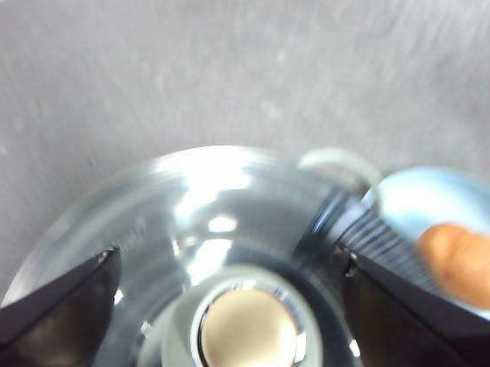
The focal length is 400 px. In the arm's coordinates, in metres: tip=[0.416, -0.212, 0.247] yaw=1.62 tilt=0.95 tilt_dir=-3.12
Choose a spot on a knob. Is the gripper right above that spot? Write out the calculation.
Knob: pixel (249, 333)
Spot straight below the gripper: (222, 296)
Gap right in the picture ≈ 0.010 m
Gap up in the picture ≈ -0.015 m
Picture right, in the arm's axes = (cos(yaw), sin(yaw)) = (cos(1.62), sin(1.62)) = (-0.049, 0.999)
Picture up, in the arm's axes = (-sin(yaw), cos(yaw)) = (-0.999, -0.049)
Move = gap right × picture right + gap up × picture up = 0.010 × (-0.049, 0.999) + (-0.015) × (-0.999, -0.049) = (0.014, 0.011) m
Goal = tip + move = (0.416, -0.212) + (0.014, 0.011) = (0.430, -0.201) m
Length of the move = √(0.014² + 0.011²) = 0.018 m
Lined up (within 0.02 m)? 0.018 < 0.02, so yes
